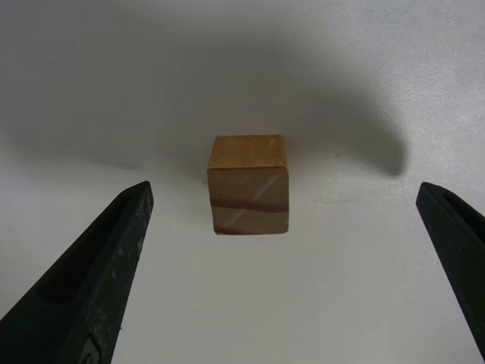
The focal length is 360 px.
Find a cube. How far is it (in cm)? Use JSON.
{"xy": [248, 185], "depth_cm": 11.3}
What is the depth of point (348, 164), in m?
0.14
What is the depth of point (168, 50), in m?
0.12
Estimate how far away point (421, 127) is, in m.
0.13
